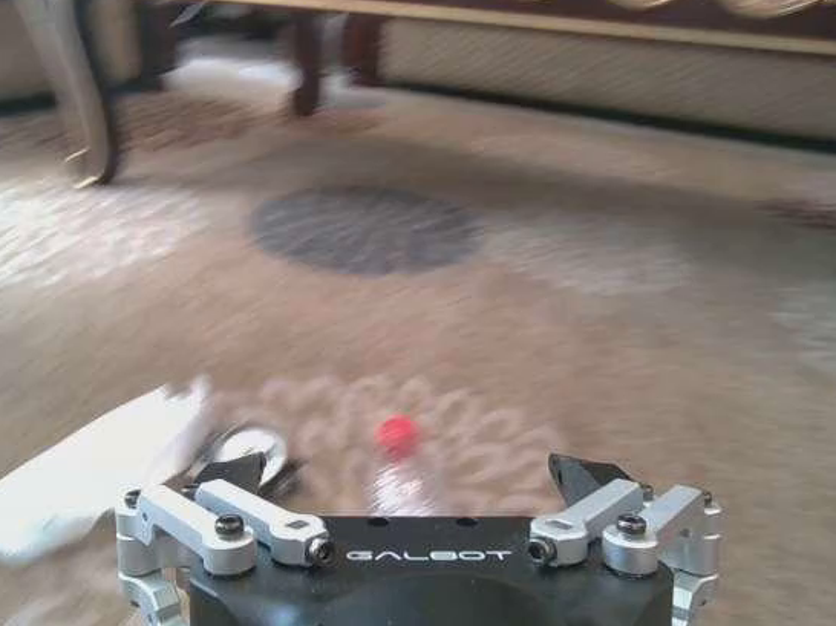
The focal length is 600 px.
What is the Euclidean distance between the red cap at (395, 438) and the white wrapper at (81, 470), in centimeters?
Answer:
Approximately 24.6 centimeters.
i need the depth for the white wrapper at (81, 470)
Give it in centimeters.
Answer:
Approximately 46.3 centimeters.
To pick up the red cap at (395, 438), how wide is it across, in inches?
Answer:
Approximately 1.3 inches.
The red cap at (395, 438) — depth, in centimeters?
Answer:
Approximately 47.5 centimeters.
